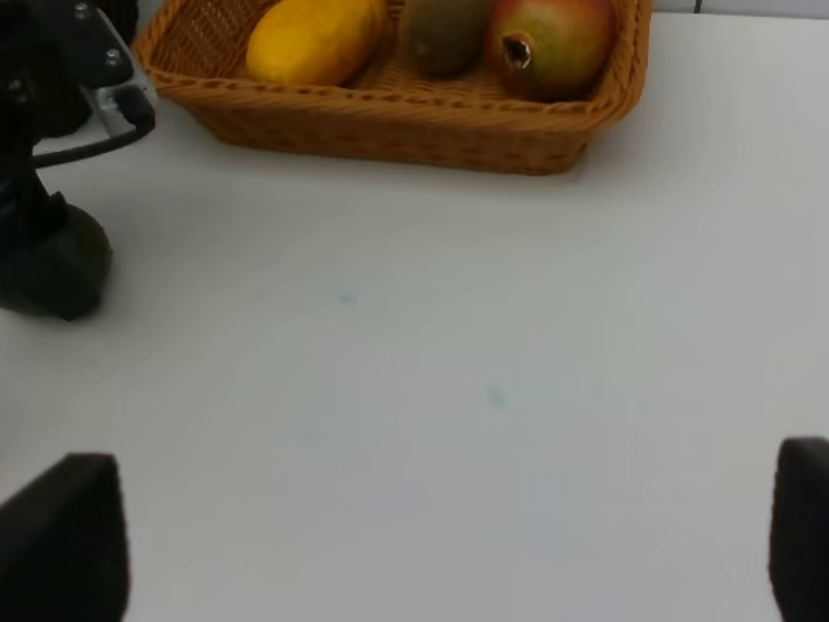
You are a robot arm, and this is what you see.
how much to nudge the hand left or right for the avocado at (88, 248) The lateral offset of the avocado at (88, 248) from the gripper fingertips is 17.5 centimetres left.
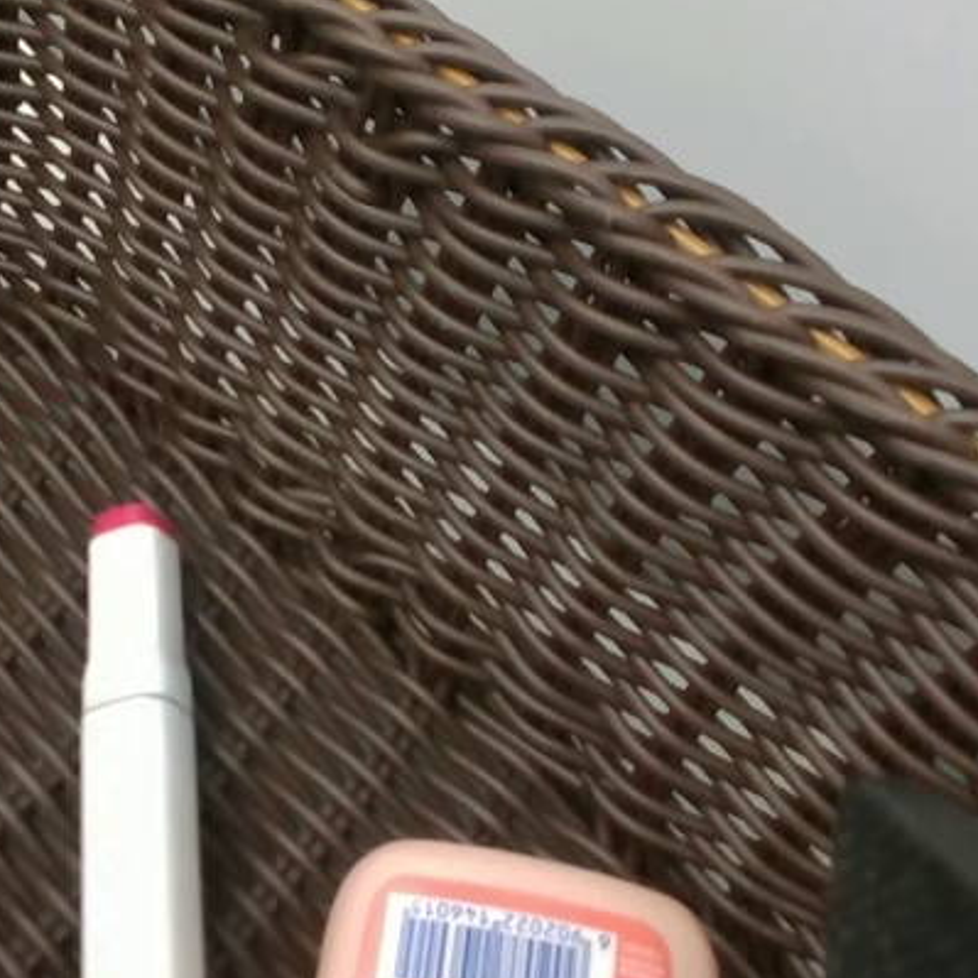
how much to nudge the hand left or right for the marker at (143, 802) The lateral offset of the marker at (143, 802) from the gripper fingertips is 2.4 centimetres left.
